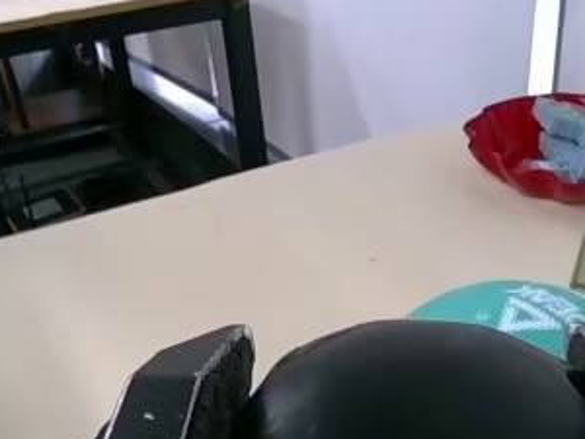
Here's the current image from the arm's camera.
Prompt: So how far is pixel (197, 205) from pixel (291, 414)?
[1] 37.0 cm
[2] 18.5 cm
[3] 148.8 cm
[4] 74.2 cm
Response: [4]

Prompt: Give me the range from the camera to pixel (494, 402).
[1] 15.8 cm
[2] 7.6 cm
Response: [2]

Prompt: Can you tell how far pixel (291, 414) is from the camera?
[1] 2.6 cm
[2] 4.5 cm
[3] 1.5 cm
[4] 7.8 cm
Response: [4]

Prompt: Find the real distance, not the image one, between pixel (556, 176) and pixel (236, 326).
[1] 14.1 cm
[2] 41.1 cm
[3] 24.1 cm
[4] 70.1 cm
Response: [4]

